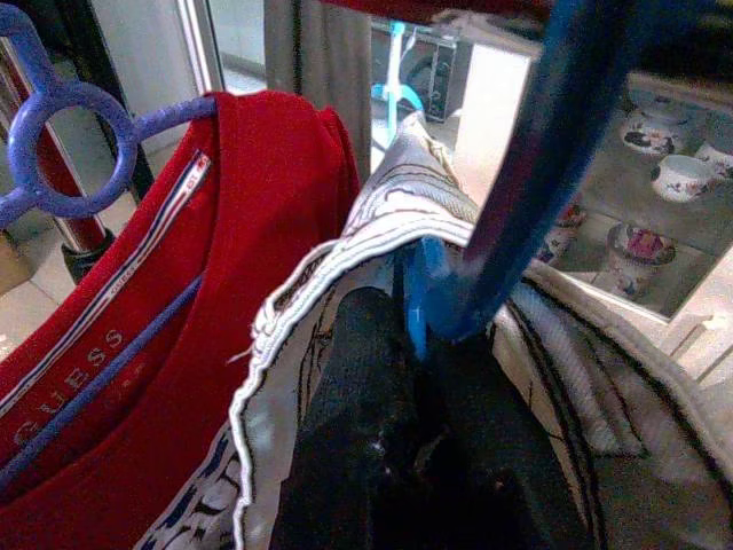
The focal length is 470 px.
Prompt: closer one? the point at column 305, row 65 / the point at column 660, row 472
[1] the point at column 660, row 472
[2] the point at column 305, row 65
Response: 1

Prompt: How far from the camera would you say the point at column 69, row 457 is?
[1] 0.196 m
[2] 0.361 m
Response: 1

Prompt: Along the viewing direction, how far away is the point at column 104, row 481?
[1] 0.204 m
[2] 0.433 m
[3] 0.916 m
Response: 1

